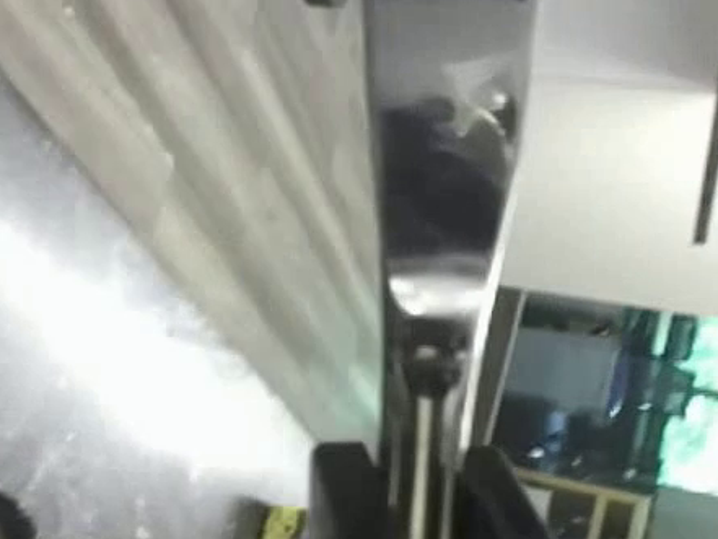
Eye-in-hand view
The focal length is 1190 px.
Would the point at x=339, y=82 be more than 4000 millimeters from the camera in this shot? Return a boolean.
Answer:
false
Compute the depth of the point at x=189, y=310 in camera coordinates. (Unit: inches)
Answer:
approximately 15 inches
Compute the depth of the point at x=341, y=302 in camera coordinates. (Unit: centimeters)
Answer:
approximately 353 centimeters
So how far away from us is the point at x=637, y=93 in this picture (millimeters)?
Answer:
approximately 3871 millimeters
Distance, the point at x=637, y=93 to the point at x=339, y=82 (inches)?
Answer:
approximately 47 inches
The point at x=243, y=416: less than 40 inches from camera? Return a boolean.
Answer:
true
